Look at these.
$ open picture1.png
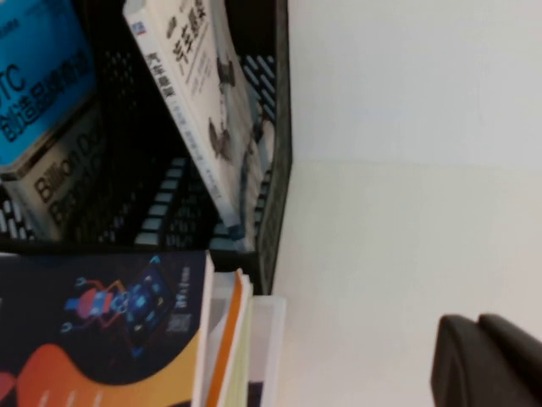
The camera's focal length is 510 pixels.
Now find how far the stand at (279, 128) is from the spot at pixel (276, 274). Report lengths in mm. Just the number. 142
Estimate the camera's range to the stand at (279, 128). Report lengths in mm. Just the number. 496
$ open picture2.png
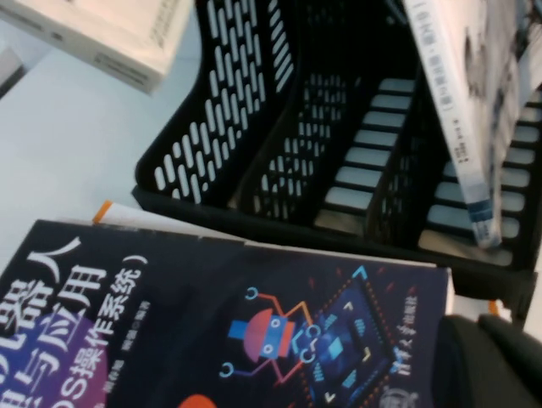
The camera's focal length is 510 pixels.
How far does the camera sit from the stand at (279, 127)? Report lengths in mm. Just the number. 343
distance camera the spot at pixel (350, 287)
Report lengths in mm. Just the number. 234
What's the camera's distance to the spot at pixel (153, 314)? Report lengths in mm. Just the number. 251
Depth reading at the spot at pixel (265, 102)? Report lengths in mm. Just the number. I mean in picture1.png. 582
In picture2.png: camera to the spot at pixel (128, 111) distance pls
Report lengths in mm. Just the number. 546
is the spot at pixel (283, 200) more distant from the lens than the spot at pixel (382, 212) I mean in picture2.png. Yes.
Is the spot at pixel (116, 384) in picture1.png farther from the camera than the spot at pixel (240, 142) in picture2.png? No.
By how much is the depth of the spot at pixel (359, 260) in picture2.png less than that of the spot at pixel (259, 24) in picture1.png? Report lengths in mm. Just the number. 282
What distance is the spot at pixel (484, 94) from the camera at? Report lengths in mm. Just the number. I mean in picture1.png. 554
